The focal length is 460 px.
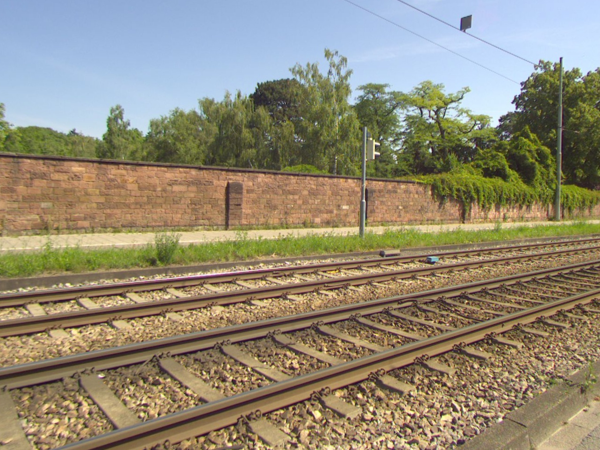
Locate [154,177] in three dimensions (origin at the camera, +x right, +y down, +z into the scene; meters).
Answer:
(-4.45, -1.39, 14.28)

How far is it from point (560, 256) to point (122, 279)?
11.7 metres

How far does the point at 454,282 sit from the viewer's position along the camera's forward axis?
8.63 meters

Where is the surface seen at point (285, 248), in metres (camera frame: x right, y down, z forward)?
(-0.33, 0.51, 10.46)

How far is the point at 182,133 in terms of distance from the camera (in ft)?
202

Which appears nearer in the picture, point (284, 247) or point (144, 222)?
point (284, 247)

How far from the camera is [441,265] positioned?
9.88 m

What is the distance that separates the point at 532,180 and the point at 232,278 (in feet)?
93.2

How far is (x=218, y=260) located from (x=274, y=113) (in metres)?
50.7

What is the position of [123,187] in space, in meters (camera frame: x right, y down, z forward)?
(-5.19, -1.06, 13.71)

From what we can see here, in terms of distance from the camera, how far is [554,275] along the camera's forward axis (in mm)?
9649

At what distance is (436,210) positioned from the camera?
23.6 meters

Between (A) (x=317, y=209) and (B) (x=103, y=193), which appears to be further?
(A) (x=317, y=209)

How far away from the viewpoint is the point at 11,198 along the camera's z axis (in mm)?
11991

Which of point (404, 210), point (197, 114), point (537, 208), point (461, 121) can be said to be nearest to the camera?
point (404, 210)

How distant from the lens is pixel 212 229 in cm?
1560

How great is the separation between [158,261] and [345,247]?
4782 mm

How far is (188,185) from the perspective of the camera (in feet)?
49.1

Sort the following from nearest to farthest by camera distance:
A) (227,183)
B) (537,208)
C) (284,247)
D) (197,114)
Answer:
(284,247) < (227,183) < (537,208) < (197,114)

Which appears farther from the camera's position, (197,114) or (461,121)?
(197,114)

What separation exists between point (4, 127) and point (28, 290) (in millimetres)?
69682

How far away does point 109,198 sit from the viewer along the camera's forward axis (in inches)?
531

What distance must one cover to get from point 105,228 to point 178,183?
2.57m
